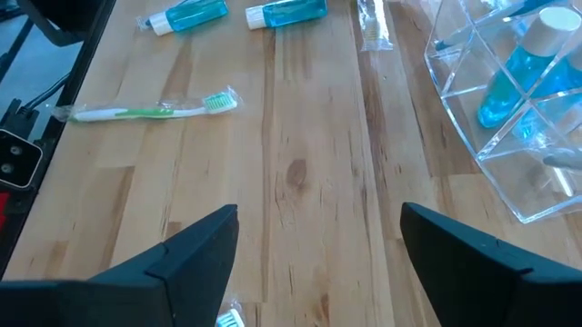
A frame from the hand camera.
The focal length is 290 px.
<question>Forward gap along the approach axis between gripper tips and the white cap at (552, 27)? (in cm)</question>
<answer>around 9.8 centimetres</answer>
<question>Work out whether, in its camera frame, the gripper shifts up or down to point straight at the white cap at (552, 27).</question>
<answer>up</answer>
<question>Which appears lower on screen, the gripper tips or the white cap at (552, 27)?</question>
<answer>the gripper tips</answer>
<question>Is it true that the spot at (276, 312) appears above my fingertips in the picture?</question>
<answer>no</answer>
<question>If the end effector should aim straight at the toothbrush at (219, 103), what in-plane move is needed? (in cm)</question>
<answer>8.6 centimetres to the left, 1.1 centimetres up</answer>
